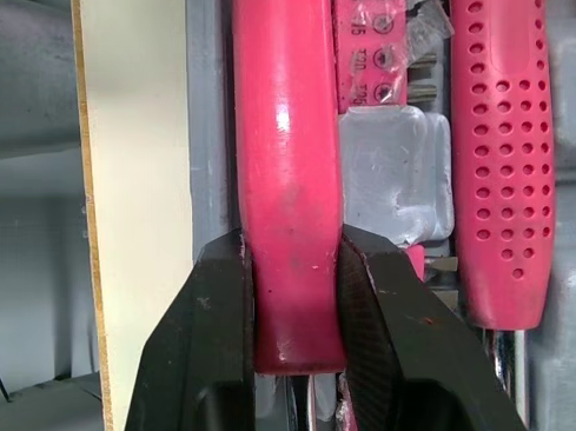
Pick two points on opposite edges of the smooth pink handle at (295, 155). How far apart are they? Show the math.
Actual span ≈ 2.0 cm
Edges: (237, 158), (339, 154)
Span in the image = √((339 − 237)² + (158 − 154)²) = 102 px
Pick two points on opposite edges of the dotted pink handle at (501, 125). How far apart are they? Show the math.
Actual span ≈ 2.1 cm
Edges: (451, 127), (551, 125)
Span in the image = √((551 − 451)² + (127 − 125)²) = 100 px
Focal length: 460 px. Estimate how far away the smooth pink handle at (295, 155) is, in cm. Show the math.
Distance = focal length × actual span ÷ span in the image = 460 × 2.0 ÷ 102 = 9.0 cm
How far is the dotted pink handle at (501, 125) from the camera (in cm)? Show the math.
Distance = focal length × actual span ÷ span in the image = 460 × 2.1 ÷ 100 = 9.7 cm
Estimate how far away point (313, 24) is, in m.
0.093
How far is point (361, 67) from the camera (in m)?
0.103
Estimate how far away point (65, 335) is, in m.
0.859
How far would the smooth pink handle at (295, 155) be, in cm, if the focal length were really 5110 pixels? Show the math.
Distance = focal length × actual span ÷ span in the image = 5110 × 2.0 ÷ 102 = 100.2 cm
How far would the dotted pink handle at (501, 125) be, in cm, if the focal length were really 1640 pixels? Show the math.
Distance = focal length × actual span ÷ span in the image = 1640 × 2.1 ÷ 100 = 34.4 cm
